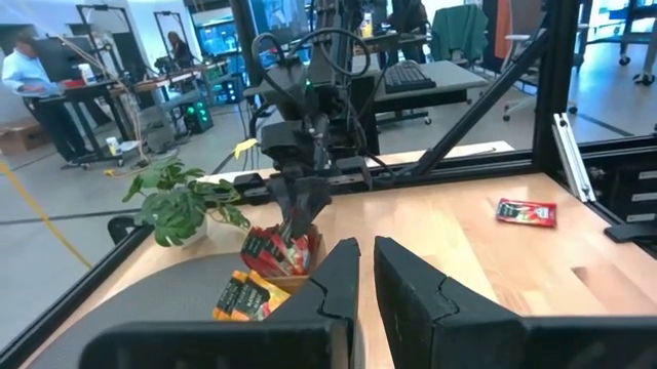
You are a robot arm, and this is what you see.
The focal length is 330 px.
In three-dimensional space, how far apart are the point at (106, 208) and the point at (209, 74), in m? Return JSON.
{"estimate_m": 2.913}
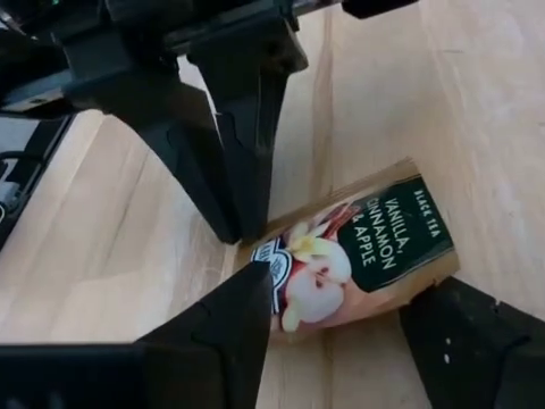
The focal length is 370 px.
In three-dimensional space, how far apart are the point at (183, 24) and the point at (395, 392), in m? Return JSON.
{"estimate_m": 0.141}
